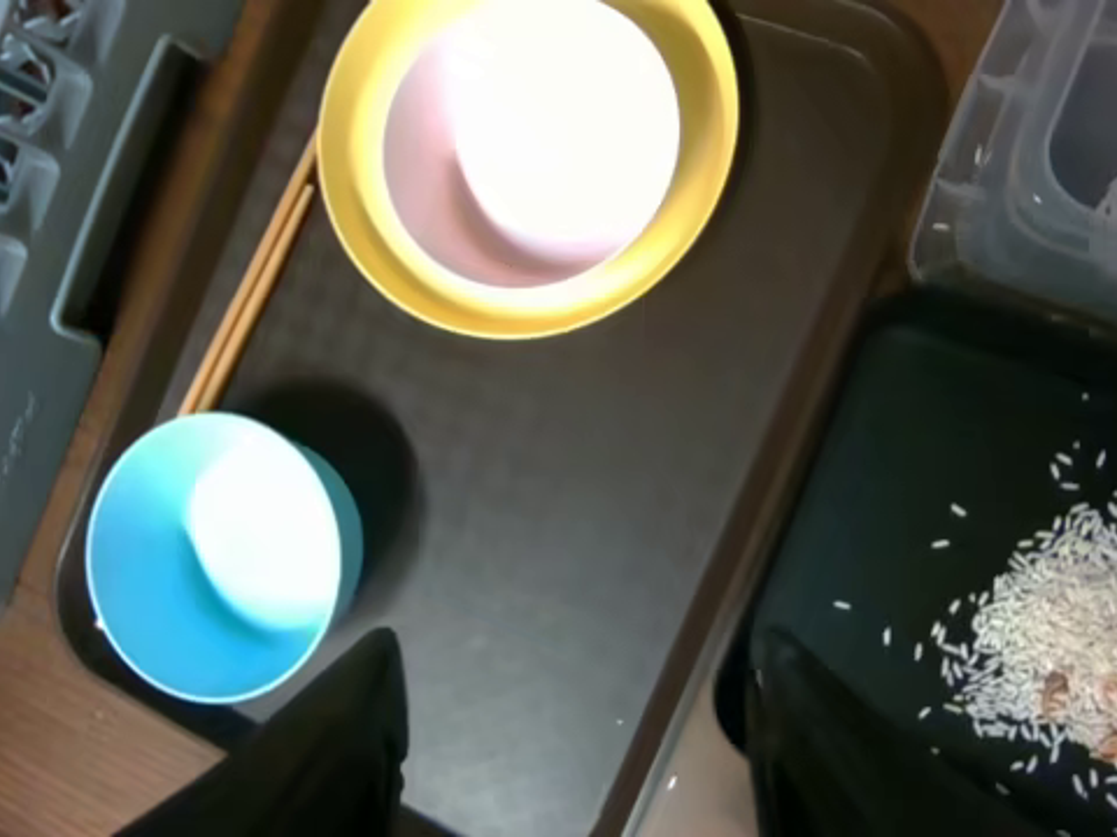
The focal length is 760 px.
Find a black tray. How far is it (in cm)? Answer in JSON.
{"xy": [918, 466], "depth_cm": 30.3}
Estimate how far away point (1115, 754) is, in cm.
28.0
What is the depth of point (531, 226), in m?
0.336
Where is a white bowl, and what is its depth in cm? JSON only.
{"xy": [531, 117], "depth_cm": 33.2}
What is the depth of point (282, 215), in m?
0.359
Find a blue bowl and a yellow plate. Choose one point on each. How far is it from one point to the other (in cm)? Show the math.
Blue bowl: at (222, 559), depth ~ 36.1 cm
Yellow plate: at (364, 222), depth ~ 33.9 cm
Offset in the image plane ~ 17.3 cm
Depth offset = 36.1 - 33.9 = 2.2 cm
Total distance = sqrt(offset in the image plane**2 + depth offset**2) = sqrt(17.3**2 + 2.2**2) = 17.4 cm
